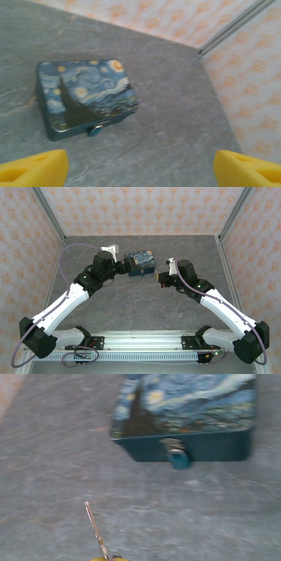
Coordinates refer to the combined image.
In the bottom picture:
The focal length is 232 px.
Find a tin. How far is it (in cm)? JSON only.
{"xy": [189, 400], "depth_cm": 27.3}
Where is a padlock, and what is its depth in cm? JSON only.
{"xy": [177, 457], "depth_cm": 30.6}
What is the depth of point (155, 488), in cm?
33.7
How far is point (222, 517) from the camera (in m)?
0.28
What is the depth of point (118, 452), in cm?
39.7
